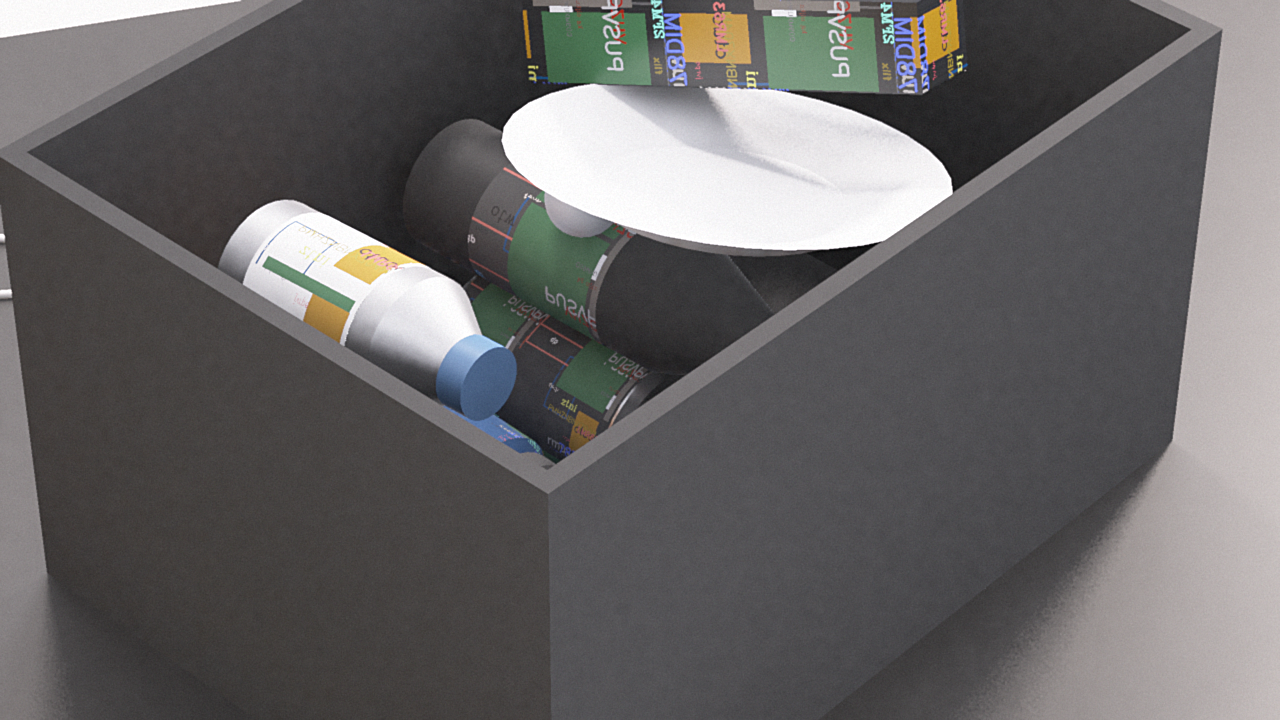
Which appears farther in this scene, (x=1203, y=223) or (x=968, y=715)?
(x=1203, y=223)

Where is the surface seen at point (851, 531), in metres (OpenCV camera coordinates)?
(0.084, 0.068, 1.478)

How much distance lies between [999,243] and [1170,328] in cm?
17.6

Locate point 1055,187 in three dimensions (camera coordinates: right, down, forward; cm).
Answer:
(16.5, -6.8, 148.1)

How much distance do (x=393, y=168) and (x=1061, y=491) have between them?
32.4 centimetres

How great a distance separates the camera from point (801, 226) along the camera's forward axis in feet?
4.923

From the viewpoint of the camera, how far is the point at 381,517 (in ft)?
4.539

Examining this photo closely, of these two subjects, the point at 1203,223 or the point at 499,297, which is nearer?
the point at 499,297

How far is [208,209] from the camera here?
5.105ft

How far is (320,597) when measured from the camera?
4.732 feet

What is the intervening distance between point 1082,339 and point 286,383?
360 millimetres

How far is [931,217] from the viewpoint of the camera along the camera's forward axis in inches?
56.18

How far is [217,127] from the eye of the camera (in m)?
1.538

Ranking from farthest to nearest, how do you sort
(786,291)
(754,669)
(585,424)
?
(786,291) > (585,424) > (754,669)

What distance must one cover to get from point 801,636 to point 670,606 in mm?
104

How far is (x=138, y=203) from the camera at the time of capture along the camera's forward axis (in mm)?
1521

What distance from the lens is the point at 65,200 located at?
1.436 m
